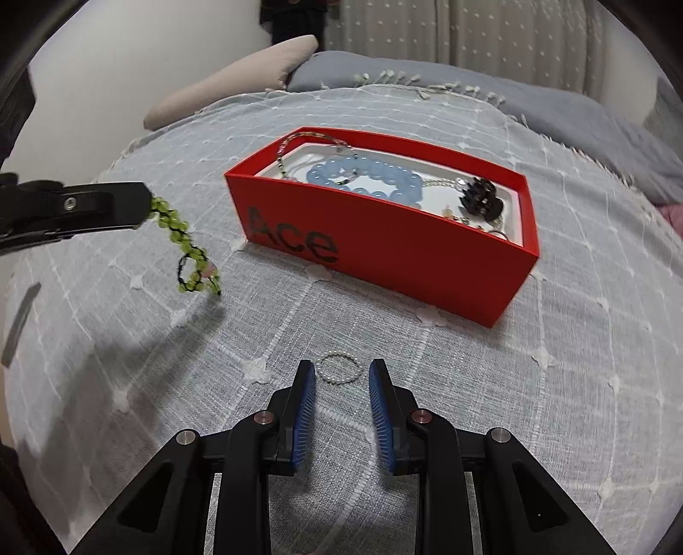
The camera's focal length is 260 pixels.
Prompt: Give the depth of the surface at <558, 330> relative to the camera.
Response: roughly 12.5 cm

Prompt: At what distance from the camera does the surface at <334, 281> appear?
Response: roughly 15.8 cm

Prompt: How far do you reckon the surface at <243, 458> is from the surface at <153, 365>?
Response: roughly 11.5 cm

